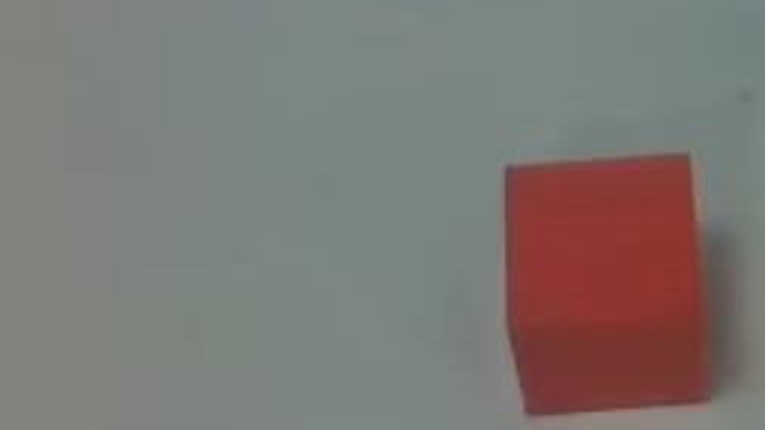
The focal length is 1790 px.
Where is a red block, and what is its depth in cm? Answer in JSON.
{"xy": [602, 231], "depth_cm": 37.2}
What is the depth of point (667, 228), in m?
0.371
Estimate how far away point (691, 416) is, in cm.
38.9
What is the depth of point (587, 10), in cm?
46.1
